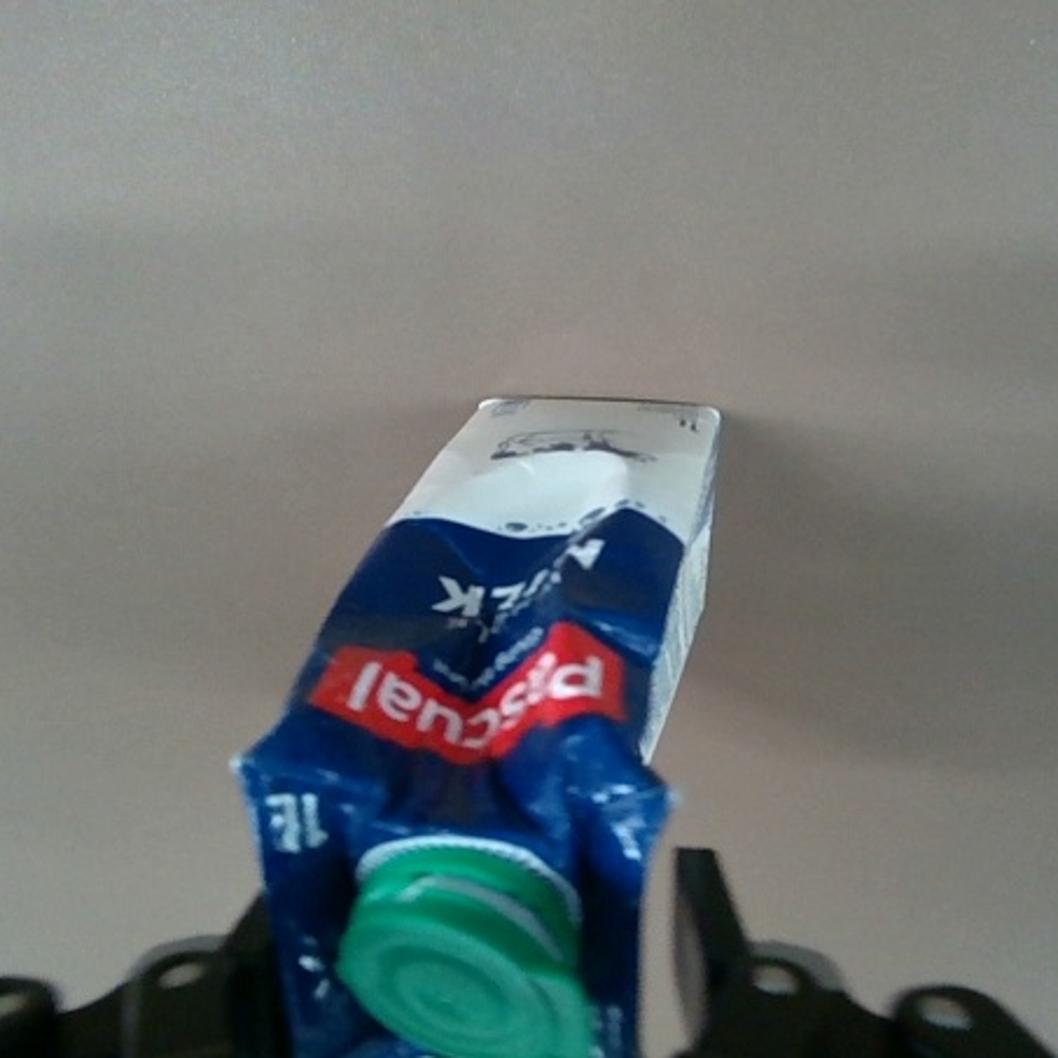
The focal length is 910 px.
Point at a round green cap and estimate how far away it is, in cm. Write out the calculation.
Position in the image: (465, 958)
Edges: (337, 957), (578, 957)
Apparent size = 578 - 337 = 241 px
Actual size ≈ 3.1 cm
Distance = focal length × actual size / apparent size = 910 × 3.1 / 241 = 11.7 cm
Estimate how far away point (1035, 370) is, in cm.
25.6
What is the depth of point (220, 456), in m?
0.31
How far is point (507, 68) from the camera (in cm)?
24.8
